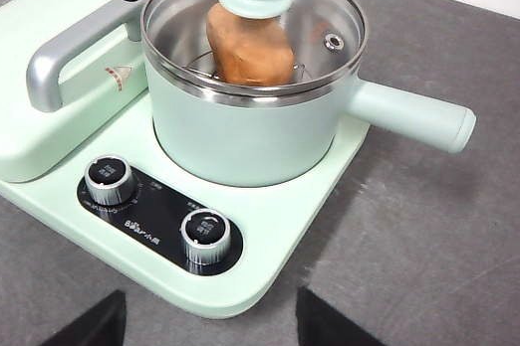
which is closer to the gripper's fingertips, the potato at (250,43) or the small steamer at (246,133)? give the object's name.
The small steamer.

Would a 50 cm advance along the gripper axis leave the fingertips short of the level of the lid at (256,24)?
No.

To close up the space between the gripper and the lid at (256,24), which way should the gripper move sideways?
Right.

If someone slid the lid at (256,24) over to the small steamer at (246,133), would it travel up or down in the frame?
Down.

